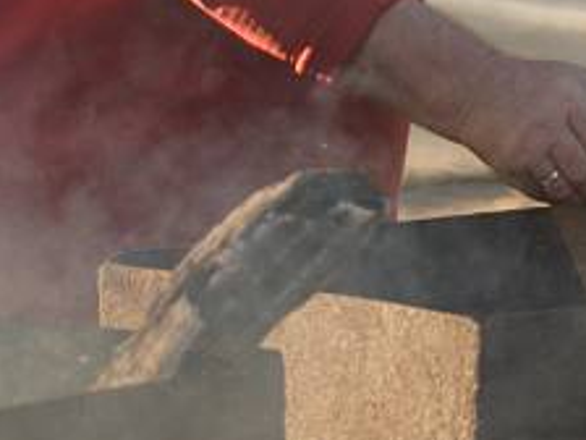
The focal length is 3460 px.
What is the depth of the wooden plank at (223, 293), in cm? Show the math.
Edges: (125, 387), (358, 175)
Physical size ≈ 23.5 cm
Size in pixels = √((358 - 125)² + (387 - 175)²) = 315 px
Distance = focal length · physical size / size in pixels = 3460 · 23.5 / 315 = 258.1 cm
